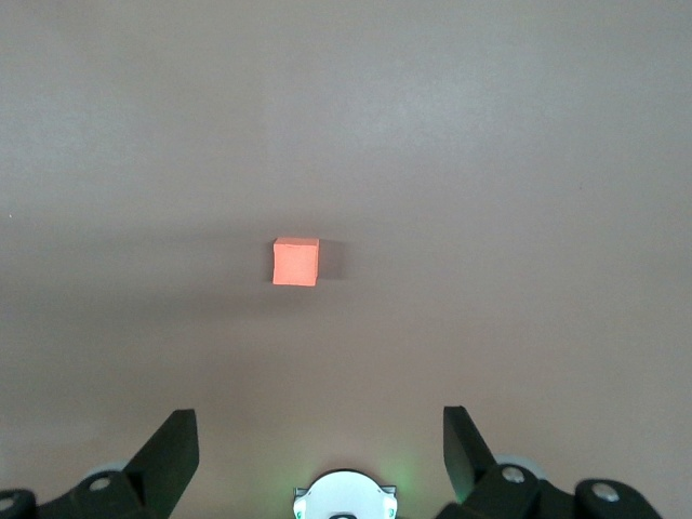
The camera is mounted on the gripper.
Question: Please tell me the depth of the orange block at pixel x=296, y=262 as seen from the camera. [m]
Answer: About 0.599 m

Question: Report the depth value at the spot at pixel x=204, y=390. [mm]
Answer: About 721 mm

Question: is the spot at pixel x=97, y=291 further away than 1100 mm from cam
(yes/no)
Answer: No

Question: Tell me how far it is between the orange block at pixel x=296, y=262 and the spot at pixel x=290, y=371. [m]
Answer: About 0.217 m

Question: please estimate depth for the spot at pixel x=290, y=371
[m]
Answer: About 0.709 m

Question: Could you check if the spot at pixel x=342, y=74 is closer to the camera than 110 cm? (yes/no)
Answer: Yes

